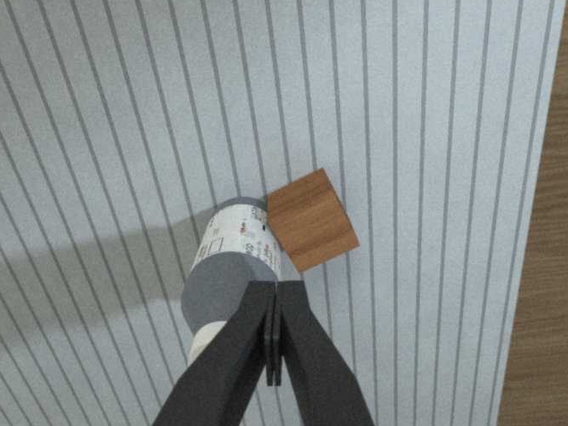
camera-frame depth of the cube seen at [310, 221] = 24.1 centimetres.
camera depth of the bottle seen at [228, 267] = 19.6 centimetres.
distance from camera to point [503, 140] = 26.8 centimetres.
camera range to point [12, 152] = 26.6 centimetres.
